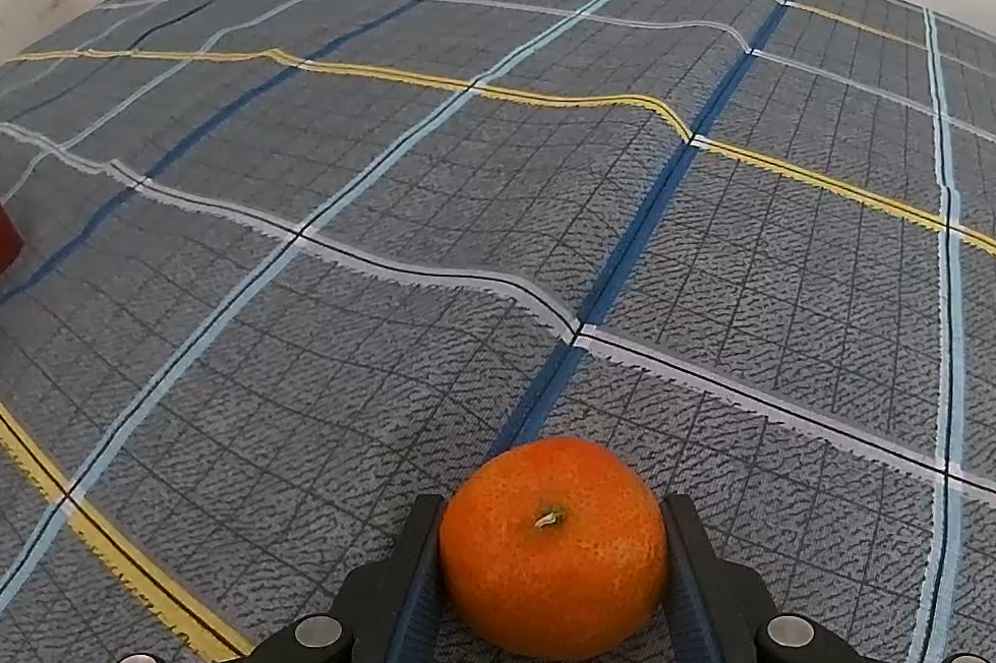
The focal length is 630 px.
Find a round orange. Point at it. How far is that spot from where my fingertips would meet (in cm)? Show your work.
Where the fingertips would meet: at (553, 522), depth ≈ 12.9 cm
Round orange: at (555, 535), depth ≈ 9.6 cm
Ahead = object depth − fingertip depth = 9.6 − 12.9 = -3.3 cm
Right of the fingertips ≈ 0.0 cm
Down from the fingertips ≈ -0.7 cm
Distance = √(ahead² + right² + down²) = √((-3.3)² + 0.0² + (-0.7)²) = 3.4 cm
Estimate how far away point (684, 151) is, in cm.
21.9
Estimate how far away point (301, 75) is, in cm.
27.3
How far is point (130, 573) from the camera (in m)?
0.116
